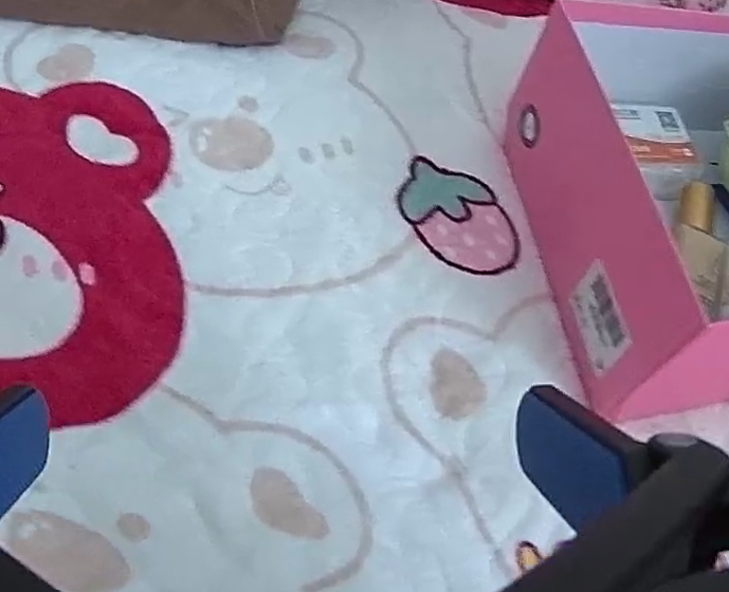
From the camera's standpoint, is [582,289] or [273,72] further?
[273,72]

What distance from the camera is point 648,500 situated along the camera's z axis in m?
0.087

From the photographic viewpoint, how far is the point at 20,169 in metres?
0.389

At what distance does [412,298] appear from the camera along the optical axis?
412 mm

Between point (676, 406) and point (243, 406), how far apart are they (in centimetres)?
22.9

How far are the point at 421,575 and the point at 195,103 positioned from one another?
0.288 m

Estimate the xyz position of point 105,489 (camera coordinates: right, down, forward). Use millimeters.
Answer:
(-109, 86, 321)

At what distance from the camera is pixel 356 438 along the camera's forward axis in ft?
1.192

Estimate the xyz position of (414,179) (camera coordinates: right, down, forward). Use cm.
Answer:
(2.9, -6.7, 45.2)

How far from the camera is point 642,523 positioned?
0.268 ft

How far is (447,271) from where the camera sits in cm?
42.6

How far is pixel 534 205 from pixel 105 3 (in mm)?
282

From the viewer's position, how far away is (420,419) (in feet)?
1.236

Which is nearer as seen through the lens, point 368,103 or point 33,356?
point 33,356

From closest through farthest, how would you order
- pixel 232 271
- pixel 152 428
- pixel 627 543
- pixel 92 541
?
1. pixel 627 543
2. pixel 92 541
3. pixel 152 428
4. pixel 232 271

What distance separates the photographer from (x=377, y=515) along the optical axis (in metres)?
0.346

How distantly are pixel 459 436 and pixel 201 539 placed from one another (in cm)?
13.1
